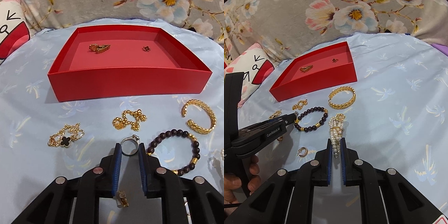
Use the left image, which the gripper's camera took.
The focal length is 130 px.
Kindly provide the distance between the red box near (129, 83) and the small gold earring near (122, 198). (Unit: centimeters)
Around 13.6 cm
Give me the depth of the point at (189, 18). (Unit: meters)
Around 0.360 m
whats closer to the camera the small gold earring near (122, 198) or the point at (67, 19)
The small gold earring near (122, 198)
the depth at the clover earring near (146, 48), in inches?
Around 10.7 in
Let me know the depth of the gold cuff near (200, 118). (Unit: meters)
Around 0.152 m
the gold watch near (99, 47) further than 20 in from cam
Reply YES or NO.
NO
